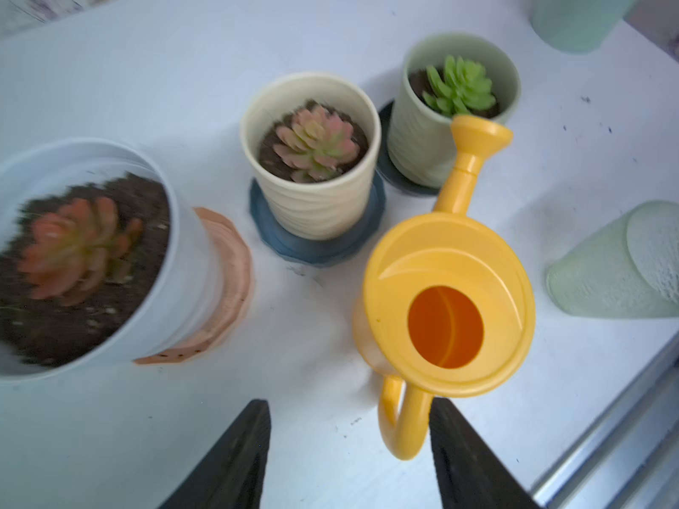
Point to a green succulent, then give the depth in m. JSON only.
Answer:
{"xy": [459, 86], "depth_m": 0.236}

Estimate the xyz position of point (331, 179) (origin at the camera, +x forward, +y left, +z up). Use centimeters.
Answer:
(22.2, 0.6, 5.5)

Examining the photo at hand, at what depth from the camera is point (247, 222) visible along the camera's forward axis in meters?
0.295

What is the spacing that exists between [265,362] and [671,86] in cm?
60.6

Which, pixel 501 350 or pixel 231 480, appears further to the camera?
pixel 501 350

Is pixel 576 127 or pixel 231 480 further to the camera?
pixel 576 127

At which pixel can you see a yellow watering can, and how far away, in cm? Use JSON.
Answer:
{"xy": [447, 299], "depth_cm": 16.1}

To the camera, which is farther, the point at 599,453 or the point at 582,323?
the point at 582,323

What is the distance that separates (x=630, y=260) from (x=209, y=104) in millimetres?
423

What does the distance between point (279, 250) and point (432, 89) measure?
194 mm

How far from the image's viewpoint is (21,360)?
166 millimetres

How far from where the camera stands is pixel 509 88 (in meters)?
0.238

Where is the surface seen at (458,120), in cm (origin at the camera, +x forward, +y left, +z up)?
(18.7, -8.0, 8.4)

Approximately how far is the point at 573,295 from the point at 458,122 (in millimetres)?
180

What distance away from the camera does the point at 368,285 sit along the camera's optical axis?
151mm

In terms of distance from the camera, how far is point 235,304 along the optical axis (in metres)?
0.263

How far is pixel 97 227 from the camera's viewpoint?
17.7 cm

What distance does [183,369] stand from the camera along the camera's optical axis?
0.252 meters

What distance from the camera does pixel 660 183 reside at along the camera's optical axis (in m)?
0.315
